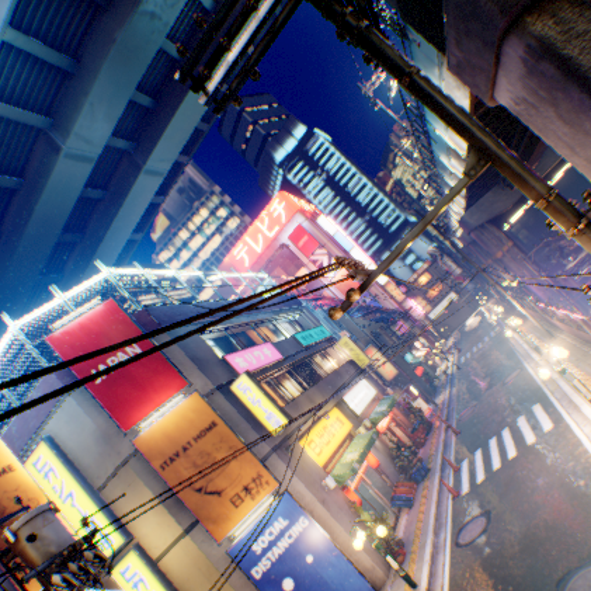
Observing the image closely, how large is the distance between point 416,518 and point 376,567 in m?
3.21

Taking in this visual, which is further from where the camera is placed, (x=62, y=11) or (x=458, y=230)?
(x=458, y=230)

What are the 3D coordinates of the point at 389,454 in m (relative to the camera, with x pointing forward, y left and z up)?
(22.66, -4.97, -8.46)

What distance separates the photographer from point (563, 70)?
7566mm

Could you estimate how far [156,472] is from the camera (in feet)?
46.5

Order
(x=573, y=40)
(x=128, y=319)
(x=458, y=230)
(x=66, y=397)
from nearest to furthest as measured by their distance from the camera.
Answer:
(x=573, y=40) → (x=66, y=397) → (x=128, y=319) → (x=458, y=230)

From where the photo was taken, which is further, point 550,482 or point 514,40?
point 550,482

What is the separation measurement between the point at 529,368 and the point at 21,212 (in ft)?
90.9

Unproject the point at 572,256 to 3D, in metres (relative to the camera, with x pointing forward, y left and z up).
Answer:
(38.82, -24.00, 3.13)

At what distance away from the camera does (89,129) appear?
75.9 feet

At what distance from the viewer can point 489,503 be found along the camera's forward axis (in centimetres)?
1338

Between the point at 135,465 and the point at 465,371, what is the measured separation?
29900 millimetres

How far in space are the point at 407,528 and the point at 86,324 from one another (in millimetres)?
14100

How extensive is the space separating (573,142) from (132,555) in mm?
16333

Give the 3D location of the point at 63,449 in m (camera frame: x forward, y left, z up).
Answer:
(15.01, 7.86, -5.35)

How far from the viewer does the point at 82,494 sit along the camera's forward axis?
47.4ft

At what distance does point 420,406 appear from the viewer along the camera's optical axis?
30035mm

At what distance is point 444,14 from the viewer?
8.93m

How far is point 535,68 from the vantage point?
7962 mm

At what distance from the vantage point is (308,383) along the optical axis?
77.1ft

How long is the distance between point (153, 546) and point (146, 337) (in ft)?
46.2

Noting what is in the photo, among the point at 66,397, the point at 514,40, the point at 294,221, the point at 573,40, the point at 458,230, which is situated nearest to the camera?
the point at 573,40
